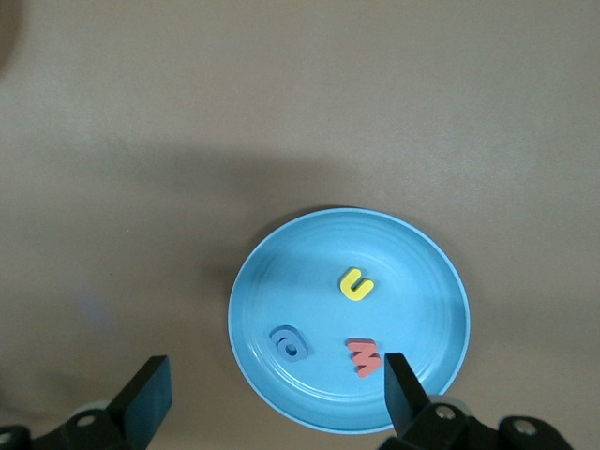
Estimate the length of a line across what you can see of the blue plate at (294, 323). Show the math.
Physical size: about 19.5 cm
Edge pixels: (249, 383), (444, 255)
Apparent size = sqrt((444 - 249)^2 + (383 - 255)^2) = 233 px
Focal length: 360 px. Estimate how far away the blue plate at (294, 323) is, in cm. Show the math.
Distance from the camera = focal length * physical size / apparent size = 360 * 19.5 / 233 = 30.1 cm
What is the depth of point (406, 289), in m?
0.31
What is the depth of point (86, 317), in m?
0.35
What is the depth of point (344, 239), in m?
0.30
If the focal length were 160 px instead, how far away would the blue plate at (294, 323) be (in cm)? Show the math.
Distance from the camera = focal length * physical size / apparent size = 160 * 19.5 / 233 = 13.4 cm
